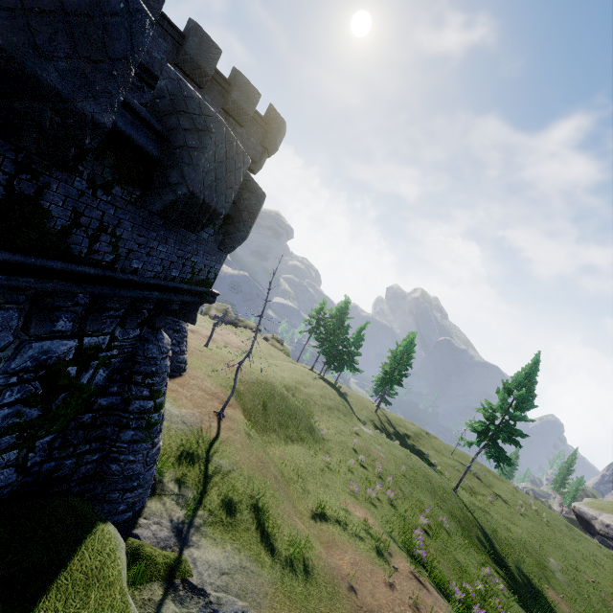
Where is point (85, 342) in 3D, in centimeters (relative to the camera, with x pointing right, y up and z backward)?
(-443, -72, -614)

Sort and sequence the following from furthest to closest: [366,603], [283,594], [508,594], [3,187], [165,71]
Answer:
[508,594] > [366,603] > [283,594] > [165,71] > [3,187]

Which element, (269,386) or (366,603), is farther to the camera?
(269,386)

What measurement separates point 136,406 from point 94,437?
1.06 m

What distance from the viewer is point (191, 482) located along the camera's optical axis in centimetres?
1064

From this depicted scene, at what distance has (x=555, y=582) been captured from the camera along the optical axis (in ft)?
81.5

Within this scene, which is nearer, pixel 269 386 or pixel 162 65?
pixel 162 65

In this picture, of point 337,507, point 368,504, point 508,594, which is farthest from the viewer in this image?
point 508,594

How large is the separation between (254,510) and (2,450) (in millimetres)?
8192

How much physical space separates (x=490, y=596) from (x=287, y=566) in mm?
14813

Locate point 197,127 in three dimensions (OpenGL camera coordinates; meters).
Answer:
(-1.77, 2.91, -5.00)

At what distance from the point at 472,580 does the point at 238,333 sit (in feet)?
145

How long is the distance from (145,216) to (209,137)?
176 cm

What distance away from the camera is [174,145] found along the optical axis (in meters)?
5.06

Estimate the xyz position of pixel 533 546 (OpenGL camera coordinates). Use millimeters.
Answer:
(21013, -22163, -28312)

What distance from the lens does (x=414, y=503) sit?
21.1 metres

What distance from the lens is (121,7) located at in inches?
115

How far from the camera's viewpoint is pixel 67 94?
2.86m

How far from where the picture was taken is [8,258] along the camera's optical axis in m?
3.67

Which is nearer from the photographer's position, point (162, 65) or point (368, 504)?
point (162, 65)

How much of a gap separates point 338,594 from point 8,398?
35.7 feet

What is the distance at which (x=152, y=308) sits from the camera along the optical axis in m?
7.62

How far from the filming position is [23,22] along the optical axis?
7.81 feet
